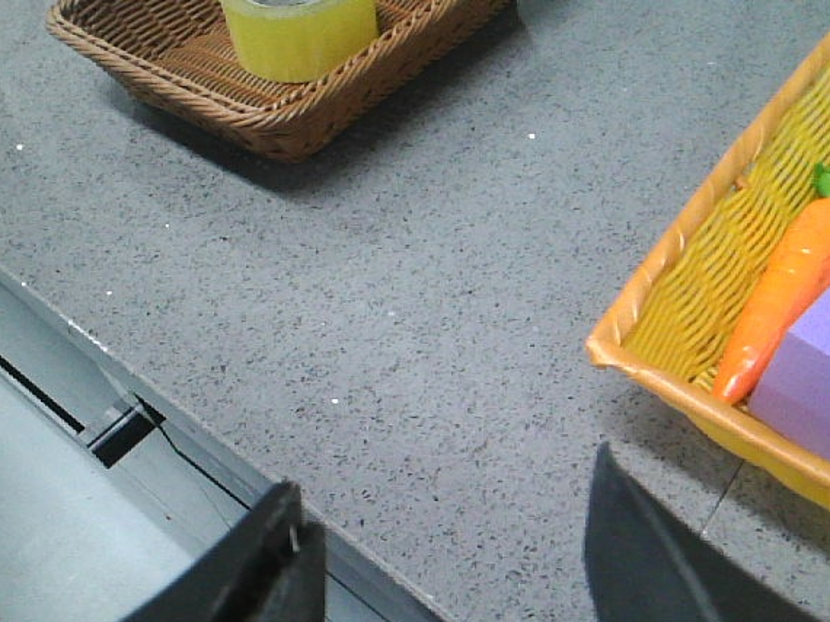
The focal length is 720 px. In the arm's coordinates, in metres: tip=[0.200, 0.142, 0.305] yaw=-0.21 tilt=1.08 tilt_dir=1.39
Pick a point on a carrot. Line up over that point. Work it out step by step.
Carrot: pixel (789, 292)
Where the gripper would land: below the picture
Gap right in the picture ≈ 0.155 m
Gap up in the picture ≈ 0.188 m
Picture right, in the arm's axes = (cos(yaw), sin(yaw)) = (cos(-0.21), sin(-0.21)) = (0.978, -0.208)
Picture up, in the arm's axes = (-sin(yaw), cos(yaw)) = (0.208, 0.978)
Move = gap right * picture right + gap up * picture up = 0.155 * (0.978, -0.208) + 0.188 * (0.208, 0.978) = (0.191, 0.152) m
Goal = tip + move = (0.200, 0.142) + (0.191, 0.152) = (0.391, 0.294) m
Distance to move = sqrt(0.191^2 + 0.152^2) = 0.244 m
Lined up to begin with (within 0.02 m)? 0.244 >= 0.02, so no
